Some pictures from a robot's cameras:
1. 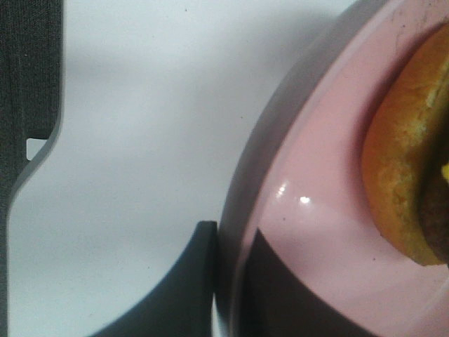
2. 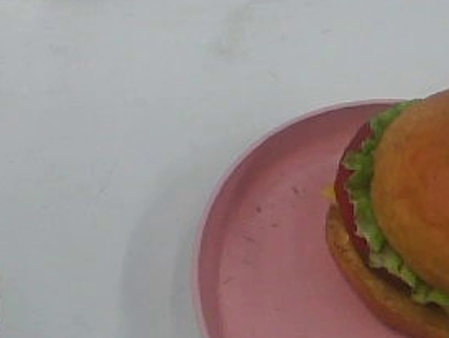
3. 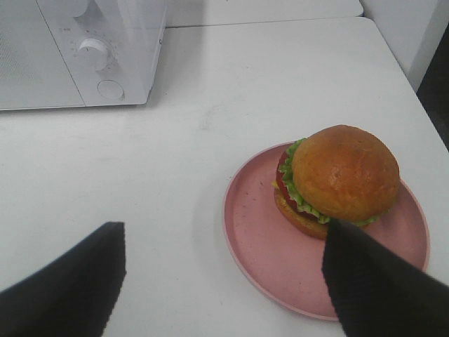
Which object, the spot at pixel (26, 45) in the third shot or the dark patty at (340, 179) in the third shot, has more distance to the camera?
the spot at pixel (26, 45) in the third shot
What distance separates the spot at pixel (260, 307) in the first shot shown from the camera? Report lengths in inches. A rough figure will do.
approx. 3 inches
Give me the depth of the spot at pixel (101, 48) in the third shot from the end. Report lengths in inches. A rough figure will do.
approx. 7 inches
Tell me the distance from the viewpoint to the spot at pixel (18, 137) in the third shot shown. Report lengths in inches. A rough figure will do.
approx. 20 inches
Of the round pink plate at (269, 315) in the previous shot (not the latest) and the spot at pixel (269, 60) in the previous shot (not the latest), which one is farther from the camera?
the spot at pixel (269, 60) in the previous shot (not the latest)
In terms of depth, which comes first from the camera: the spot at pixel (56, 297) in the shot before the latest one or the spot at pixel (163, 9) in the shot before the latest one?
the spot at pixel (56, 297) in the shot before the latest one
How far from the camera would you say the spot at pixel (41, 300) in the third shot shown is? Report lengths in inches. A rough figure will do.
approx. 3 inches
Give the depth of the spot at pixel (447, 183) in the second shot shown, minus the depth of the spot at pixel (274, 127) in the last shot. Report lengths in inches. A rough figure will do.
-7 inches
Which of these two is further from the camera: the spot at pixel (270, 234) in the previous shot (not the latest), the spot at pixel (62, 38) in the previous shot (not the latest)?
the spot at pixel (62, 38) in the previous shot (not the latest)
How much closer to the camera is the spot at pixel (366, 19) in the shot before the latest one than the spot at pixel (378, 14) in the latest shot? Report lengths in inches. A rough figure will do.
6 inches
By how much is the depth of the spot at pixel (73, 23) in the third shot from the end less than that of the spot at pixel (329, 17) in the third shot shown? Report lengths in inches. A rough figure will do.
21 inches
